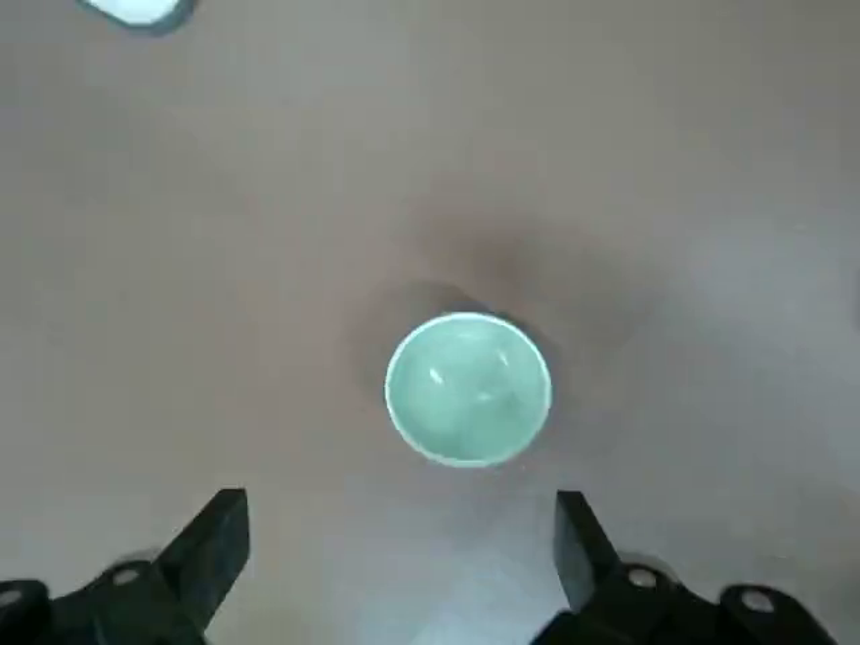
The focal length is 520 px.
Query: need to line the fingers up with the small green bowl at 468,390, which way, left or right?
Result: Right.
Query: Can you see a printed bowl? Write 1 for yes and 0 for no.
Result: 0
